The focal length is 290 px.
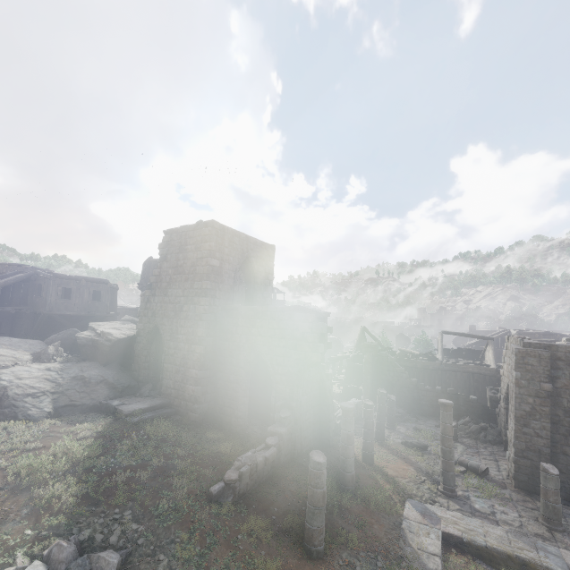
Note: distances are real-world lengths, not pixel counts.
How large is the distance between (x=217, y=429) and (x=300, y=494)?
5648mm

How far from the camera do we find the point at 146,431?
12166 millimetres

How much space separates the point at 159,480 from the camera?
9321 millimetres

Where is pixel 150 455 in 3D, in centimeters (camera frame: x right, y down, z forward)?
(-489, 620, 1044)

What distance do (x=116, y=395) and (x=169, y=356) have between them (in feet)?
11.5

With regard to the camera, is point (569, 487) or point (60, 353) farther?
point (60, 353)

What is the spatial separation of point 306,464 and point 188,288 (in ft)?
34.2

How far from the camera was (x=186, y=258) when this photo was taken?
1619cm

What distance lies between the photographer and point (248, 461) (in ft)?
32.5

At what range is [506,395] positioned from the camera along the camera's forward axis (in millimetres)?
17474

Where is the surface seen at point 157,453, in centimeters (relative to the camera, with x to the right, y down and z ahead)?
(-478, 629, 1070)

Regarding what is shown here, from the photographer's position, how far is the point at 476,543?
9.49 metres

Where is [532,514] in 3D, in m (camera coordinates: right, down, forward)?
(10.06, 9.31, 11.62)

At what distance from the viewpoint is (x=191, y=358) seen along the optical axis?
15.0 meters

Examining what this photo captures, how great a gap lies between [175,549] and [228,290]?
36.5ft

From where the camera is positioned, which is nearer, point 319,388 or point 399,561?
point 399,561

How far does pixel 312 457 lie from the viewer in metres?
8.58

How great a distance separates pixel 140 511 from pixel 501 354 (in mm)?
52443

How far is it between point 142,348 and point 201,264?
6.63 meters

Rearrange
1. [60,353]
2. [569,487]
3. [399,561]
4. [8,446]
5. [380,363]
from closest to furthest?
[399,561] < [8,446] < [569,487] < [60,353] < [380,363]

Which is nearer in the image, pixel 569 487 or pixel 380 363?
pixel 569 487

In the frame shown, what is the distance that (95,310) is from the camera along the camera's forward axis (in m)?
25.0

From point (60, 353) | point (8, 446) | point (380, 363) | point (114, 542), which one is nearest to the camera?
point (114, 542)
